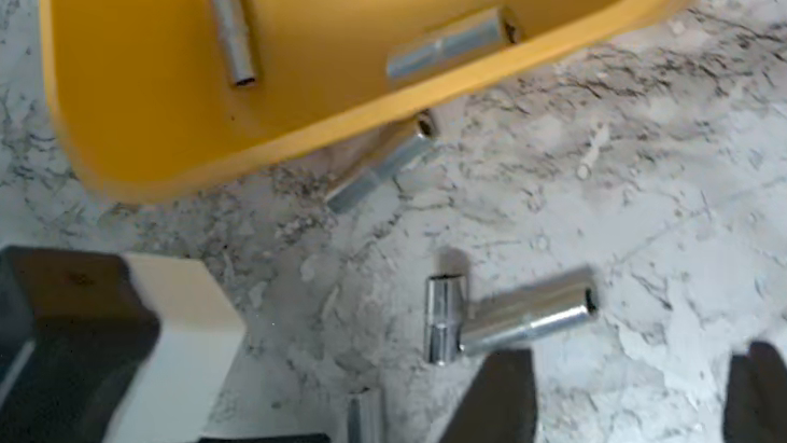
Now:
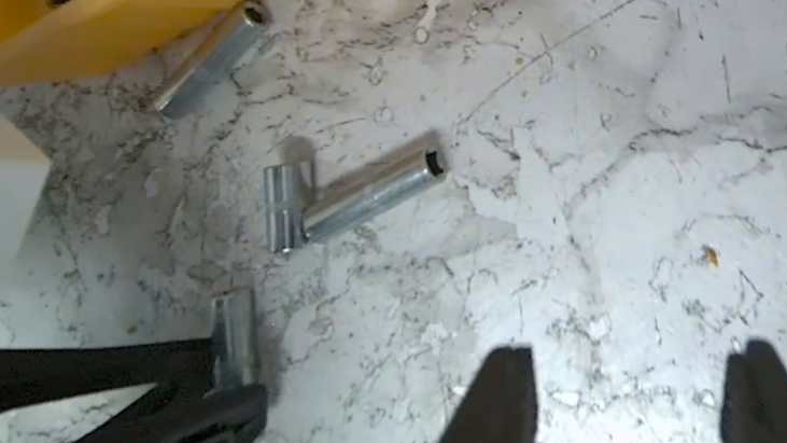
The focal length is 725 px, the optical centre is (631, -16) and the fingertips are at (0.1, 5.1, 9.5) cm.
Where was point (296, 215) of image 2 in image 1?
[453, 329]
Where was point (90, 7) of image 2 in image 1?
[306, 140]
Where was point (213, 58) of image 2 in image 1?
[383, 163]
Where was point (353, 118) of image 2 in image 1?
[509, 240]
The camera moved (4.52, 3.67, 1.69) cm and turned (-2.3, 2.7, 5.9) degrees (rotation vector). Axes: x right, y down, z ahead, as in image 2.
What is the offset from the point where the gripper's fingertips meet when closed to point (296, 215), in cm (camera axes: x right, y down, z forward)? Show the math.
Same point in image 1: (453, 329)
Lens distortion: small
Without the rotation = (453, 329) rotated by (2.3, -2.7, -5.9) degrees = (455, 316)
Disparity in x = 455 - 296 = 159 px
Pixels from centre = 455 - 631 = -176 px
Depth = (focal length * move right - pixels from centre * move ahead) / disparity = (725 * 4.52 - (-176) * 1.69) / 159 = (3277 - (-297.44)) / 159 = 3574.44 / 159 = 22.5 cm
Right of the camera ≈ -10.4 cm
Down from the camera ≈ 6.7 cm
Offset = (right, down, depth) - fingertips = (-10.4, 6.7, 22.5) - (0.1, 5.1, 9.5) = (-10.5, 1.6, 13.0) cm
Would closing now pinch that exact spot? no
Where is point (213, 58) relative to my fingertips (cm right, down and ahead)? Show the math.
Same point in image 1: (383, 163)
Lens distortion: small
Without the rotation = (383, 163) rotated by (2.3, -2.7, -5.9) degrees = (365, 162)
Disparity in x = 365 - 213 = 152 px
Pixels from centre = 365 - 631 = -266 px
Depth = (focal length * move right - pixels from centre * move ahead) / disparity = (725 * 4.52 - (-266) * 1.69) / 152 = (3277 - (-449.54)) / 152 = 3726.54 / 152 = 24.5 cm
Right of the camera = (x - centre x) * depth / focal length = (213 - 631) * 24.5 / 725 = -14.1 cm
Down from the camera = (y - centre y) * depth / focal length = (58 - (-16)) * 24.5 / 725 = 2.5 cm
Offset = (right, down, depth) - fingertips = (-14.1, 2.5, 24.5) - (0.1, 5.1, 9.5) = (-14.2, -2.6, 15.0) cm
Would closing now pinch that exact spot? no
